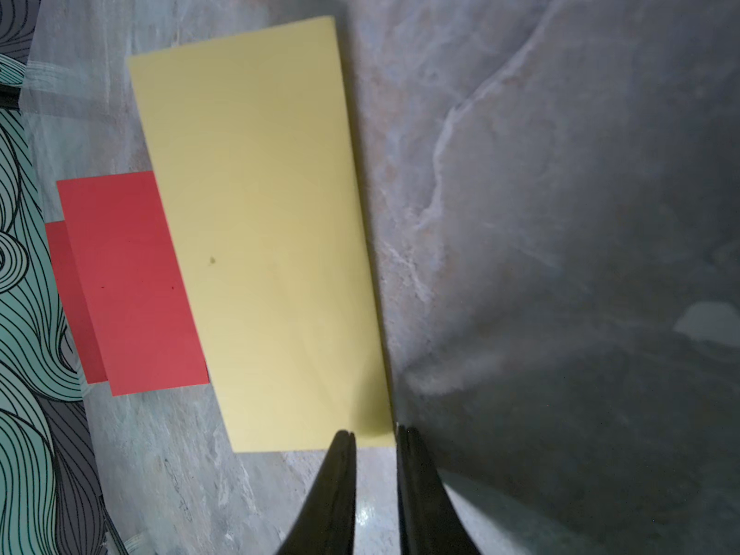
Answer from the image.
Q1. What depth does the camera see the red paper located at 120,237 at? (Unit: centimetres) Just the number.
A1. 17.7

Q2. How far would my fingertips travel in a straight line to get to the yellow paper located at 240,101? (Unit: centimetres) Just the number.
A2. 10.2

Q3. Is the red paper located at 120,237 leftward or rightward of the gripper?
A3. left

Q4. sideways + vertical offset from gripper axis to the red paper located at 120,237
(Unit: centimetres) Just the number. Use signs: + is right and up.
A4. -14.4, 2.6

